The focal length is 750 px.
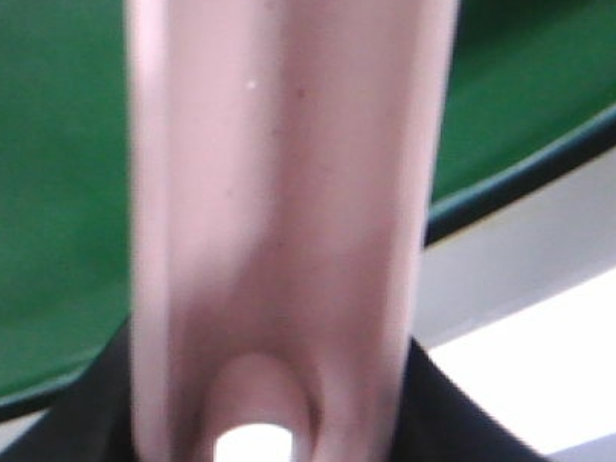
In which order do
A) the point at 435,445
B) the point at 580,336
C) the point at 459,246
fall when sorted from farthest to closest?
the point at 459,246 → the point at 580,336 → the point at 435,445

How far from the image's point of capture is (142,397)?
0.087 meters

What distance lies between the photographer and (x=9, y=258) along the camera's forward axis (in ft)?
0.761

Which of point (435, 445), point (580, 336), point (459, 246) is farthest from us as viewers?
point (459, 246)

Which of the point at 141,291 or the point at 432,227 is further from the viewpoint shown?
the point at 432,227

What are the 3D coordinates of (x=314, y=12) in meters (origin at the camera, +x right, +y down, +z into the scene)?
(0.001, -0.028, 0.094)

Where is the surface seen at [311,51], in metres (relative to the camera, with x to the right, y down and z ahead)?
(0.000, -0.023, 0.095)

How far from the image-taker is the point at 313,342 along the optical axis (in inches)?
3.86

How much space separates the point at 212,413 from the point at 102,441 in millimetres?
14

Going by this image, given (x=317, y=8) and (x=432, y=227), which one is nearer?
(x=317, y=8)

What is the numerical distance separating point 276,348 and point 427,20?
0.152ft

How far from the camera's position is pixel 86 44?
17.8 cm

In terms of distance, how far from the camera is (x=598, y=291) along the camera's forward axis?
0.565 ft

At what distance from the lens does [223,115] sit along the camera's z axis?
9.7cm

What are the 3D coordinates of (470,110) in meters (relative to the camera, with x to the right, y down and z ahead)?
(0.040, -0.030, 0.190)

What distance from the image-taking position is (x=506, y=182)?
0.202 meters

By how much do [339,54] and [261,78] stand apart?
1.0 centimetres

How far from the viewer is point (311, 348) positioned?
0.098 meters

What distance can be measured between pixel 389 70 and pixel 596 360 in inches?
4.72

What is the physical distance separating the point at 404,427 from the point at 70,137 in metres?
0.144

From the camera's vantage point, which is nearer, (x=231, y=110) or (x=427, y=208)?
(x=231, y=110)

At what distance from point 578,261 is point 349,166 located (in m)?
0.095

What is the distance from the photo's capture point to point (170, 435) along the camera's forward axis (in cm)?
8.3
